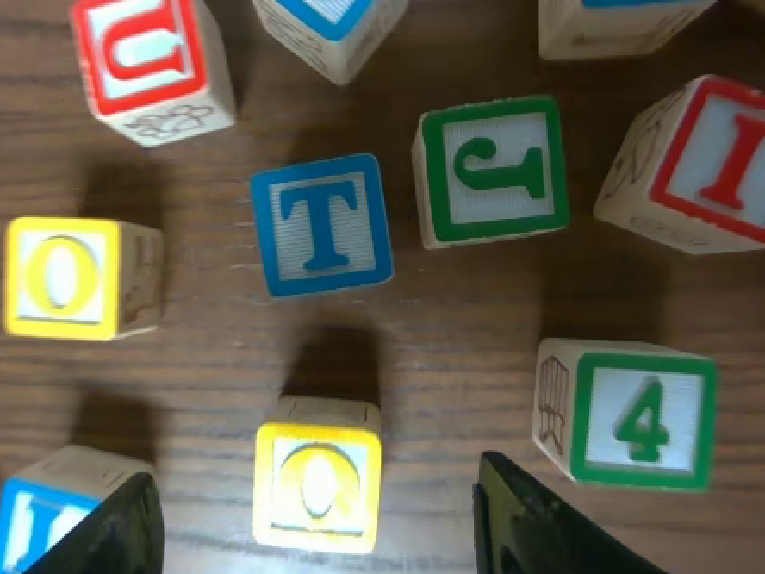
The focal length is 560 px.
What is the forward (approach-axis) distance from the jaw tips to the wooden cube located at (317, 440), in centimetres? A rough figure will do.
About 4 centimetres along the axis.
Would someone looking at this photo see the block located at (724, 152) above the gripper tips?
Yes.
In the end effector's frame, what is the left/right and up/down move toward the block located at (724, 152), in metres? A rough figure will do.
Go 0.09 metres to the right and 0.05 metres up.
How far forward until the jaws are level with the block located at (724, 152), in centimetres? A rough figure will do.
Approx. 5 centimetres.
